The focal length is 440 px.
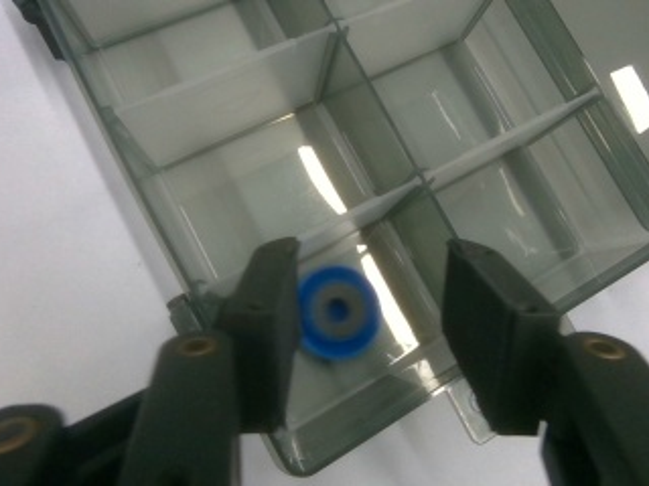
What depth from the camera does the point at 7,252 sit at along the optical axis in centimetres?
13.4

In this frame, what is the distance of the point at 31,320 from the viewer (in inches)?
5.19

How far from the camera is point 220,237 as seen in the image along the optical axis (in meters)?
0.143

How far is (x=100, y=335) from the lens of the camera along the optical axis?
0.134 m

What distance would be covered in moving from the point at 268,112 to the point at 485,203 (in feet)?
0.271

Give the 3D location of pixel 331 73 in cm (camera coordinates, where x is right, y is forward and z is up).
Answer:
(0.2, 13.4, 5.2)

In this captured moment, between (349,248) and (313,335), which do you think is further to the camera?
(349,248)

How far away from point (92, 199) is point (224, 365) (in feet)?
0.340

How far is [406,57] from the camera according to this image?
0.156m

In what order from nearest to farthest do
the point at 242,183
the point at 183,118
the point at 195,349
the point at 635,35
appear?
the point at 195,349 < the point at 183,118 < the point at 242,183 < the point at 635,35

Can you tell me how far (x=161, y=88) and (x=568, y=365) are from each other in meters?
0.143

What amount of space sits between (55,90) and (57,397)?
9.7cm

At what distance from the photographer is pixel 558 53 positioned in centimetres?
13.3

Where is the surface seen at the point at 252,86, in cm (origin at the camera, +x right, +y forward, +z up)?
(-2.0, 12.4, 4.4)

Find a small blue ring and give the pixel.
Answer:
[337, 310]

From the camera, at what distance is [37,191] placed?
13.8 centimetres

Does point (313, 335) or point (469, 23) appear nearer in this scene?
point (313, 335)

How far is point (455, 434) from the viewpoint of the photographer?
5.65 inches
